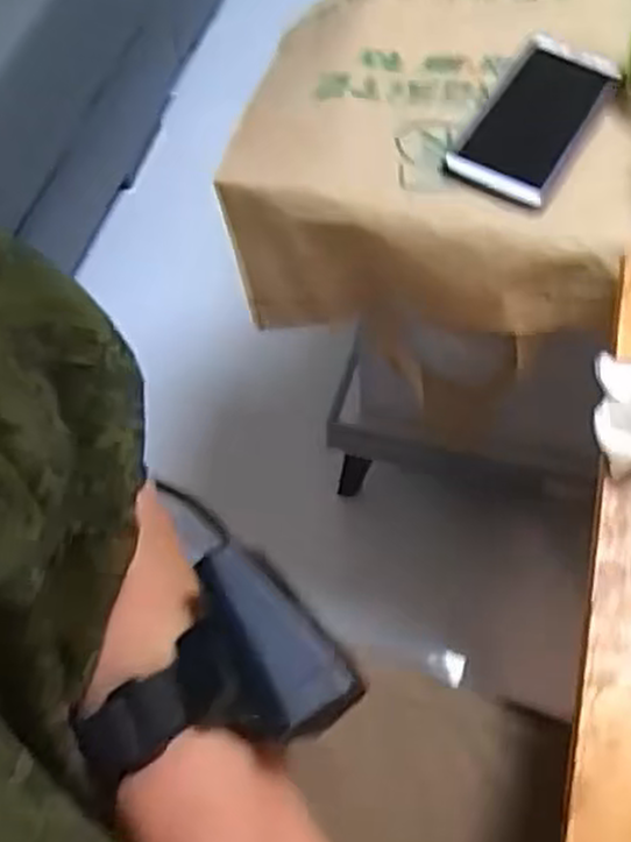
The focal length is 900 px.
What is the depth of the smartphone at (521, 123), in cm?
63.4
